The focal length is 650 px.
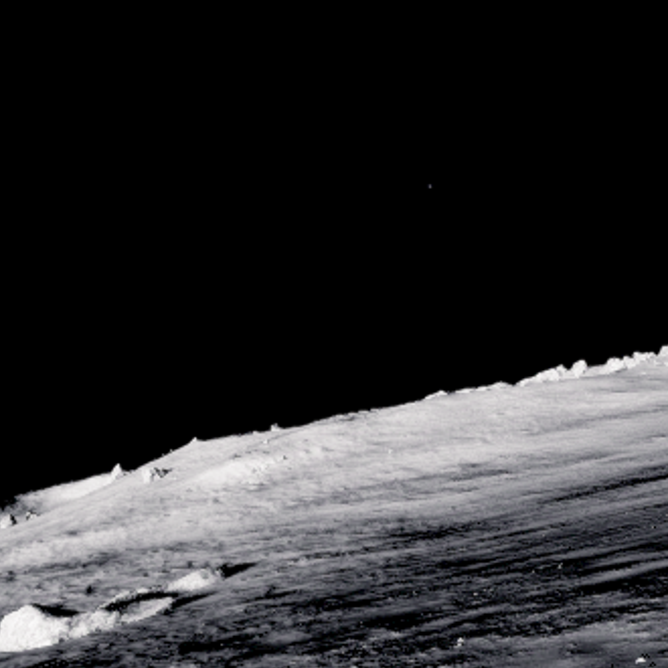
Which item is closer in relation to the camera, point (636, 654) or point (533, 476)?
point (636, 654)

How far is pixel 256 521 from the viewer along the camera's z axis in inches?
1813

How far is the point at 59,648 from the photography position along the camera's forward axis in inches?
585

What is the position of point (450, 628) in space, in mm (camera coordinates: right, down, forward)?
(1063, 2709, 5559)

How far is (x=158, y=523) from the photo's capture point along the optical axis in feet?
186

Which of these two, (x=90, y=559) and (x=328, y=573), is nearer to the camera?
(x=328, y=573)

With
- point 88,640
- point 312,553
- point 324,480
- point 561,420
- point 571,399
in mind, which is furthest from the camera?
point 571,399

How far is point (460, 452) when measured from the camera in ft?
184

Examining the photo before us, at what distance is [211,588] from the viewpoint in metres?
22.4

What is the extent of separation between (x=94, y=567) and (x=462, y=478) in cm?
2491

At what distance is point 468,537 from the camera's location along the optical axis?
17408 mm

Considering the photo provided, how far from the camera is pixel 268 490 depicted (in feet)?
196

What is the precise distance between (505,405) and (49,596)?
5604 centimetres

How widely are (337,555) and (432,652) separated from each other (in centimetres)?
1967

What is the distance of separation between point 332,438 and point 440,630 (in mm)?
67810

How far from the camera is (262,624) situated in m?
9.60

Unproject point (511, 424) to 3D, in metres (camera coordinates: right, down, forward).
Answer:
(18.13, 9.62, 64.59)

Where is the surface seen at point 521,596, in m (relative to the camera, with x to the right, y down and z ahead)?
(1.94, 2.73, 6.31)

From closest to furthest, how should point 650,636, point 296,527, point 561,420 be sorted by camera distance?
point 650,636 → point 296,527 → point 561,420

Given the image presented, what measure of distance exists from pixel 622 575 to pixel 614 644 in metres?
2.51

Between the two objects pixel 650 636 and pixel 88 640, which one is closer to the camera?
pixel 650 636

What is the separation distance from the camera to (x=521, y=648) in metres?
4.22

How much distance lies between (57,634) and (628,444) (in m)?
38.3
